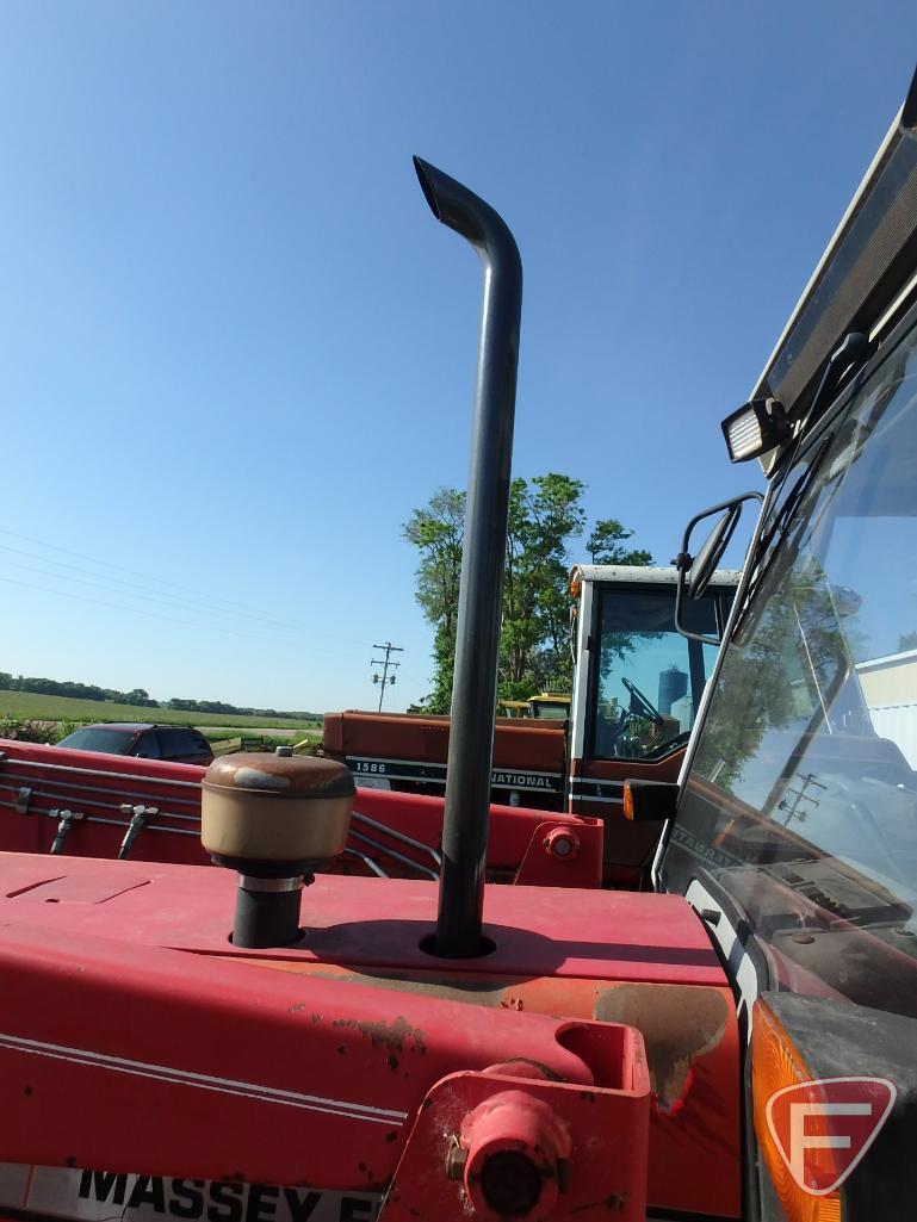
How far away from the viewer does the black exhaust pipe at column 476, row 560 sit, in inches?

Depth: 49.3 in.

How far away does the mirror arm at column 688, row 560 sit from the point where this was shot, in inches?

Roughly 64.8 in.

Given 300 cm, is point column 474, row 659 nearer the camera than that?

Yes

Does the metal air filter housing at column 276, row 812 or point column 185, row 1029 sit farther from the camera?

That's the metal air filter housing at column 276, row 812.

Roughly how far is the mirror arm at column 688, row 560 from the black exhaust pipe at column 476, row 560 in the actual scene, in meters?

Roughly 0.543 m in a straight line.

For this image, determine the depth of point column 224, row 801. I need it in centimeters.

121.6 cm, roughly.

